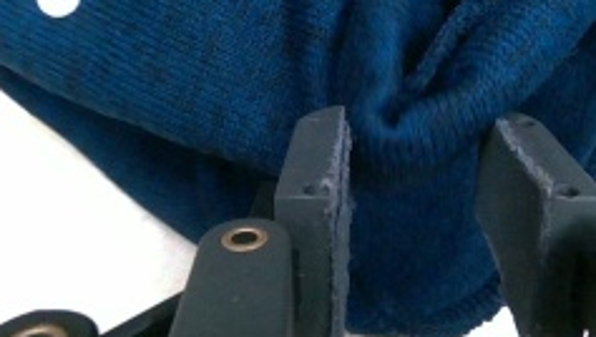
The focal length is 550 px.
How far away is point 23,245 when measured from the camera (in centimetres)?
17.4

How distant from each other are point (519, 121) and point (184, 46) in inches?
3.42

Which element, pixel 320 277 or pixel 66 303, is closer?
pixel 320 277

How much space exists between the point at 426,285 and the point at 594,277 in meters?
0.088

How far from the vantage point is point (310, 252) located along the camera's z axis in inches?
3.13

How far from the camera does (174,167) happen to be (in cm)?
16.7

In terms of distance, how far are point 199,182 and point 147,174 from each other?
0.017 m

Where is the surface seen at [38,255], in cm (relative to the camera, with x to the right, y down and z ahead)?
(-7.5, 2.5, 17.4)

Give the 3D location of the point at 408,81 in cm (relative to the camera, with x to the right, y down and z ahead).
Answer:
(2.5, -2.0, 12.0)

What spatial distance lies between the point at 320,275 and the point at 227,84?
6.6 centimetres

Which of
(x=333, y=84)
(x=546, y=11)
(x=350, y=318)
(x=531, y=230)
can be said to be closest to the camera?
(x=531, y=230)

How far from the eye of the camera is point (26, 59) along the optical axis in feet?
0.470

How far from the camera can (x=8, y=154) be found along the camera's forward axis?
182 millimetres

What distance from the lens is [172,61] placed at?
14.3 cm

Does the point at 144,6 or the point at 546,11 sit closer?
the point at 546,11

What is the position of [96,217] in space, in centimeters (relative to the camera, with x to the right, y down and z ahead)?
(-6.0, 1.4, 17.7)

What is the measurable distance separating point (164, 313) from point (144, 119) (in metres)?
0.073

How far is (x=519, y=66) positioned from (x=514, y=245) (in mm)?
40

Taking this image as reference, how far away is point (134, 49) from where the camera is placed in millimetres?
144

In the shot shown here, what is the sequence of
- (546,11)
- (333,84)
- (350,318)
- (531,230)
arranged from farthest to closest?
(350,318), (333,84), (546,11), (531,230)

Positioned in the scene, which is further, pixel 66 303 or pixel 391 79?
pixel 66 303

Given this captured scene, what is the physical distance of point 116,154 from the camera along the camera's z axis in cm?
16.9

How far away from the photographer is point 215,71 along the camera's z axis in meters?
0.135
